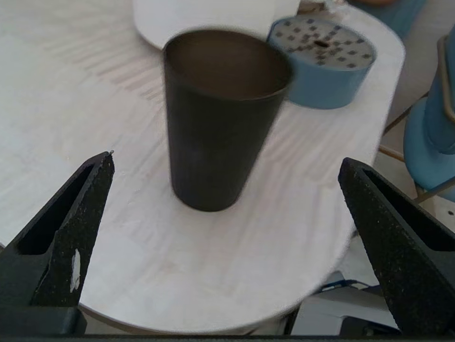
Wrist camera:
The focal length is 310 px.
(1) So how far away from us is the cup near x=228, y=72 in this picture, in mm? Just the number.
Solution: 205
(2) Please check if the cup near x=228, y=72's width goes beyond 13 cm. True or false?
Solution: false
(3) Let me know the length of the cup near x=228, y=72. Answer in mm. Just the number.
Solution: 121
